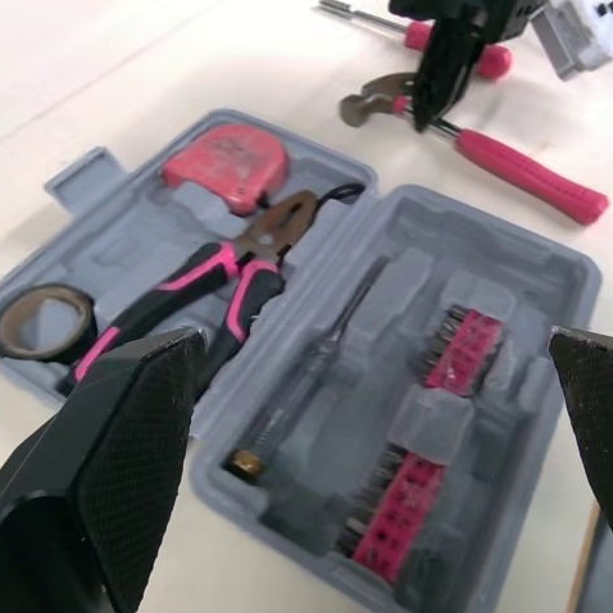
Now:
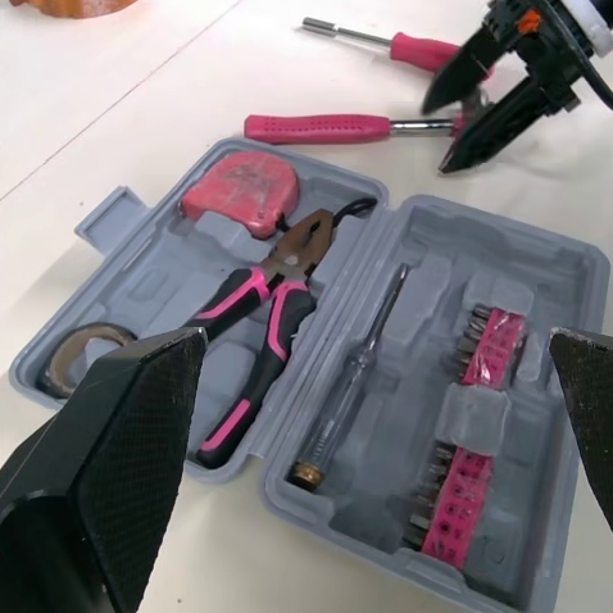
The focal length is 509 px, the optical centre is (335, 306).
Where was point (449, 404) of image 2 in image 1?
[407, 406]
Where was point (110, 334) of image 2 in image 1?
[67, 296]
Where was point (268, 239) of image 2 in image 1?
[247, 216]
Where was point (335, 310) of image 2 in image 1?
[301, 296]
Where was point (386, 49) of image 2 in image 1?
[401, 36]
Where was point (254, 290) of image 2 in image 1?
[221, 266]
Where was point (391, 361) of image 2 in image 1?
[354, 354]
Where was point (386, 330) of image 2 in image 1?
[353, 322]
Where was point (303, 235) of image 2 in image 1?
[281, 215]
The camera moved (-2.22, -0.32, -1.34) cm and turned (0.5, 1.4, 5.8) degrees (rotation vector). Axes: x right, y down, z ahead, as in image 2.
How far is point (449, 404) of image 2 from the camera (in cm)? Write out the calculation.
Same point in image 1: (407, 406)
Lens distortion: small
Corrected for the turn = (407, 406) rotated by (-0.5, -1.4, -5.8) degrees = (404, 403)
Parallax in x = 404 - 449 = -45 px
Pixels from centre = 404 - 335 = 69 px
Depth = (focal length · move right - pixels from centre · move ahead) / parallax = (509 · (-2.22) - 69 · (-1.34)) / (-45) = (-1129.98 - (-92.46)) / (-45) = -1037.52 / (-45) = 23.1 cm
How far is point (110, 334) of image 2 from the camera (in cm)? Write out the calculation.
Same point in image 1: (67, 296)
Lens distortion: small
Corrected for the turn = (67, 296) rotated by (-0.5, -1.4, -5.8) degrees = (51, 328)
Parallax in x = 51 - 110 = -59 px
Pixels from centre = 51 - 335 = -284 px
Depth = (focal length · move right - pixels from centre · move ahead) / parallax = (509 · (-2.22) - (-284) · (-1.34)) / (-59) = (-1129.98 - 380.56) / (-59) = -1510.54 / (-59) = 25.6 cm
